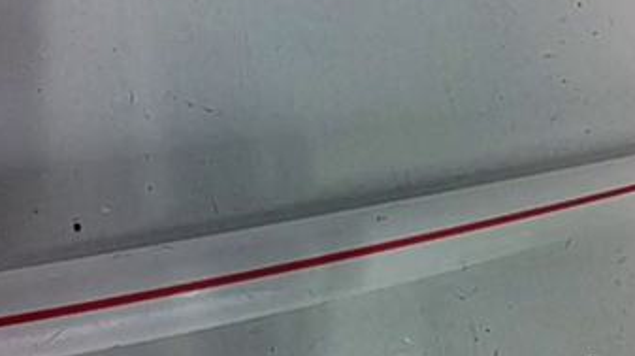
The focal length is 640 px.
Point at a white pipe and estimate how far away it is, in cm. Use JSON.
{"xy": [34, 313], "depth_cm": 16.2}
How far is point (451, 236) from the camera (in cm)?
22.2
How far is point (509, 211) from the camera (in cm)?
23.5
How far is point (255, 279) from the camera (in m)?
0.19
